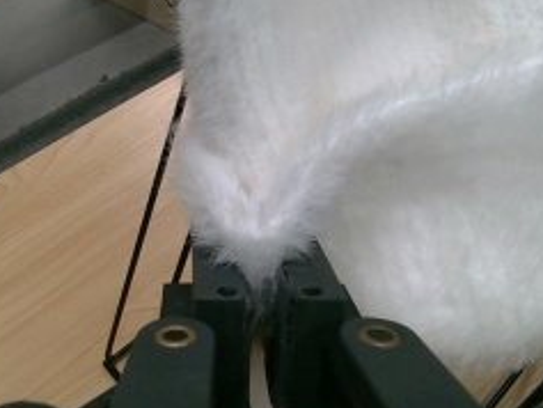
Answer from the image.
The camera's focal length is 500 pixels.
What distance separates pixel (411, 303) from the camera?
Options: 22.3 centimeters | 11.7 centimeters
11.7 centimeters
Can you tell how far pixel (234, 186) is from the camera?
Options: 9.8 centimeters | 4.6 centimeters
9.8 centimeters
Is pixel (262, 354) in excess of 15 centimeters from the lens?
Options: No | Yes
No
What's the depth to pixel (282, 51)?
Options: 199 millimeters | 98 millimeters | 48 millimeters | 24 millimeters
98 millimeters
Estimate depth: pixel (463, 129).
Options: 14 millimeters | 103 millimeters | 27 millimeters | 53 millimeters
103 millimeters
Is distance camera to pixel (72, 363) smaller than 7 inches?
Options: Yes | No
No
